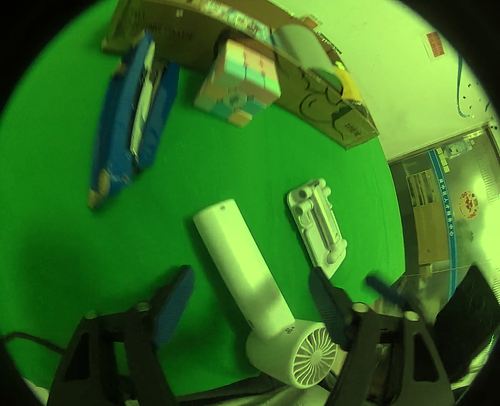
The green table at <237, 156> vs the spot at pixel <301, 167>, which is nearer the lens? The green table at <237, 156>
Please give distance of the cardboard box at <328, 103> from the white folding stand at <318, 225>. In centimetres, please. 16.5 cm
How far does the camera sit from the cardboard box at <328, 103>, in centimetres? 21.5 cm
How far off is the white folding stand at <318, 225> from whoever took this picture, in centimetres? 20.2 cm
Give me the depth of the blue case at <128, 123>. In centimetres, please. 9.3 cm
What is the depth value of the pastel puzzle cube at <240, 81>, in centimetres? 13.0 cm
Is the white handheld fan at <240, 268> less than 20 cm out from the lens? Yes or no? Yes
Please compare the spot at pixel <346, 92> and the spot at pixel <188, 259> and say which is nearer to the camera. The spot at pixel <188, 259>
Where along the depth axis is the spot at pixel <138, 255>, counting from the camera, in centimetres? 11.5 cm
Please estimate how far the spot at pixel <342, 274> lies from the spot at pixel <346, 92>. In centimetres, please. 25.3 cm
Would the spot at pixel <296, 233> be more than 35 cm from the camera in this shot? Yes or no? No
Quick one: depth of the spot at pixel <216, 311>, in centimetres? 13.7 cm
